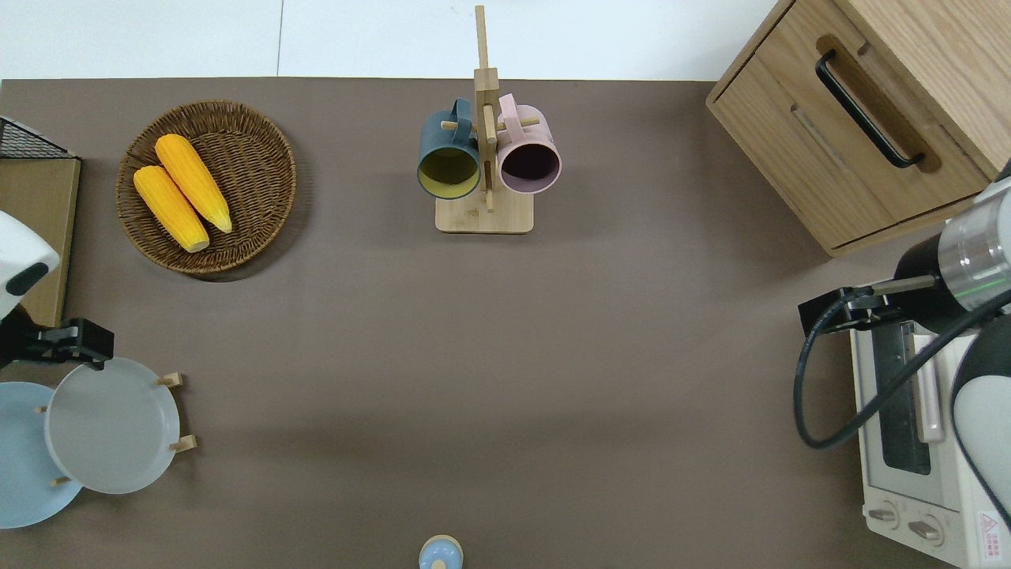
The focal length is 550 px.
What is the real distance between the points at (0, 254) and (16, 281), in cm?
2.3
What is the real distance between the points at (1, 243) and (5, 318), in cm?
6.5
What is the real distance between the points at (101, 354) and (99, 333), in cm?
2.0
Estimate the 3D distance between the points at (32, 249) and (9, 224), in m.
0.029
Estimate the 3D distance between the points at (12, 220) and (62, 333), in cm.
11.3
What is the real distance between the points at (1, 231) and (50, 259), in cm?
3.8
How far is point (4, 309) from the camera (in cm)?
42.2
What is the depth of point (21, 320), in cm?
46.6
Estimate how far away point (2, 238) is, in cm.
42.6
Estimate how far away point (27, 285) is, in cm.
43.3
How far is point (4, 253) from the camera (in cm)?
42.1
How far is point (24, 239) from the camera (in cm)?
43.3
